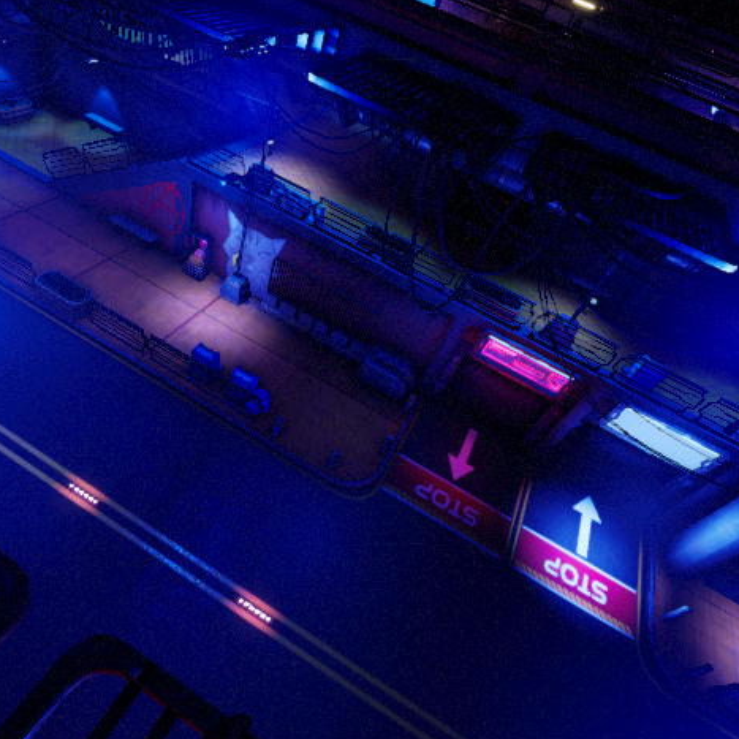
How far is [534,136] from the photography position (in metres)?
8.08

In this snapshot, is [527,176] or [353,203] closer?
[527,176]

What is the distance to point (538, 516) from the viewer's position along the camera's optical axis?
1961cm

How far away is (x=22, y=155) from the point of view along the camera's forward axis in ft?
81.0

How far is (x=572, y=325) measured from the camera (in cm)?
1785

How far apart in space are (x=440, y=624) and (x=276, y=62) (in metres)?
15.7

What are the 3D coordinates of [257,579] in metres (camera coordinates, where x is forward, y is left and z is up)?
(14.56, 3.37, -6.21)

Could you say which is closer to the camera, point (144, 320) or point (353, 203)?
point (144, 320)

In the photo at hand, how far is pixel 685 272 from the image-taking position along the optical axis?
1101 centimetres

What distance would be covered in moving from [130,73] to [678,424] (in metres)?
29.9

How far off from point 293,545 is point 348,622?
9.08 feet

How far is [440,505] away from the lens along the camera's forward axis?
18.5 m

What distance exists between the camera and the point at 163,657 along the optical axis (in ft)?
40.8

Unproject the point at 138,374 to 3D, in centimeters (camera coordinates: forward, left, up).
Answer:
(1814, 869, -19)

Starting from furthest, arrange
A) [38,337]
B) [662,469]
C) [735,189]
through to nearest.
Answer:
1. [662,469]
2. [38,337]
3. [735,189]

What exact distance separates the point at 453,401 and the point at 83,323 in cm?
1552

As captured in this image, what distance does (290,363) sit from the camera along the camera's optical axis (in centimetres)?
2073

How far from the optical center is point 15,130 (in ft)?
85.4

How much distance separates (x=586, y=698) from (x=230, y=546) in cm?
1142

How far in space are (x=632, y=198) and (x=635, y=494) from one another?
1563 centimetres

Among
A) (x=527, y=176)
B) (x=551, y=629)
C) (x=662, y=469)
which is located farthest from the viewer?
(x=662, y=469)

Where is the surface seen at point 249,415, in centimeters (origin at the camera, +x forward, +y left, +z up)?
(1826, 450, -171)
